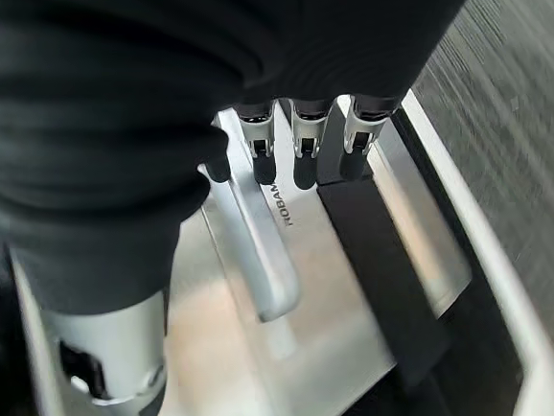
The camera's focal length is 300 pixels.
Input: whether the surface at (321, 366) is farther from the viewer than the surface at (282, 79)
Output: yep
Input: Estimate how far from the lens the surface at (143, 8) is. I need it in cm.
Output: About 4.1 cm.
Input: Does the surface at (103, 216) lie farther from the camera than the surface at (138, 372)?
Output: nope
